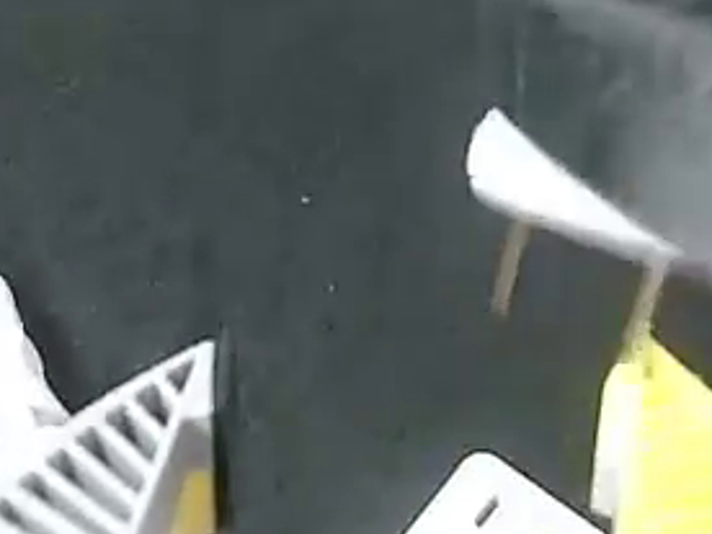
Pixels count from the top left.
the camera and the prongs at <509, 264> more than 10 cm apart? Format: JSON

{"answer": true}

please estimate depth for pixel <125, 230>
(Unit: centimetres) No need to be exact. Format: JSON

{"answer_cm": 27}

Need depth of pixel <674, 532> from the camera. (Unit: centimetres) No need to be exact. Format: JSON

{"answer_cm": 10}

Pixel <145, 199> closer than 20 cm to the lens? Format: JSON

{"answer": false}

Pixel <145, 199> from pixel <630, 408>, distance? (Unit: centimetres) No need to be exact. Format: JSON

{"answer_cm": 18}

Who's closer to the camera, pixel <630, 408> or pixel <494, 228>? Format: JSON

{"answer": "pixel <630, 408>"}

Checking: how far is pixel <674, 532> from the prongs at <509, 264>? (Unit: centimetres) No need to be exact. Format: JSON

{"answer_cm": 16}

